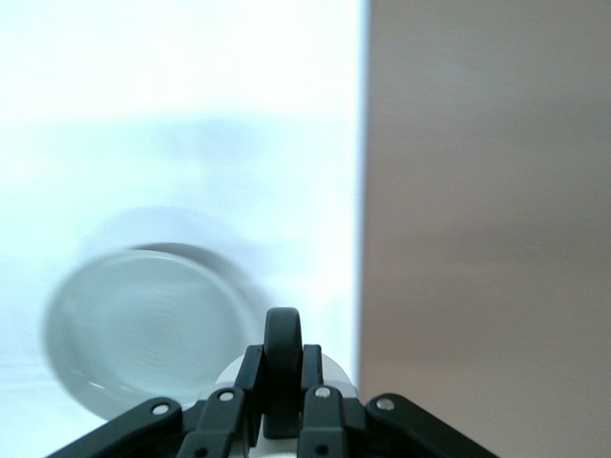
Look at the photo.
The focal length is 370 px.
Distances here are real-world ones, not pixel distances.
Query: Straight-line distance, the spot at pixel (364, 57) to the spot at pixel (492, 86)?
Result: 10.0 cm
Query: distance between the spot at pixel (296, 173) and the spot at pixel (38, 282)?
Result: 24.6 cm
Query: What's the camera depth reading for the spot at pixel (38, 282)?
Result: 32.1 cm
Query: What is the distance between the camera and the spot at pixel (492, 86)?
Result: 27.7 cm
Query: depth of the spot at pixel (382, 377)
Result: 35.8 cm
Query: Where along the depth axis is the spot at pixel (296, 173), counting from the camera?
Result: 29.4 cm
